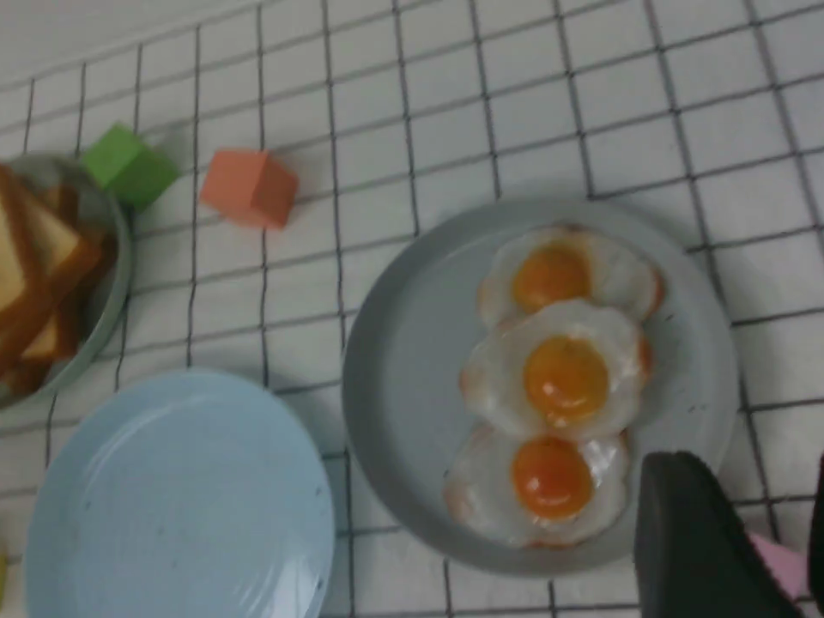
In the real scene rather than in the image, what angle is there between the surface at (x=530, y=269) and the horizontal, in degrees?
15
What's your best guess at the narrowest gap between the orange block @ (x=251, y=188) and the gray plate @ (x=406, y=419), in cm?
8.3
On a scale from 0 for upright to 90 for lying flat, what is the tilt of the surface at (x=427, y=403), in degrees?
89
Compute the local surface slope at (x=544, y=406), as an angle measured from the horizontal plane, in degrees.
15
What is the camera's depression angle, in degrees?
60
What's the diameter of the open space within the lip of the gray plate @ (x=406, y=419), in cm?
17.0
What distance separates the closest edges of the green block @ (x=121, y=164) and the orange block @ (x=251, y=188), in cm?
5.3
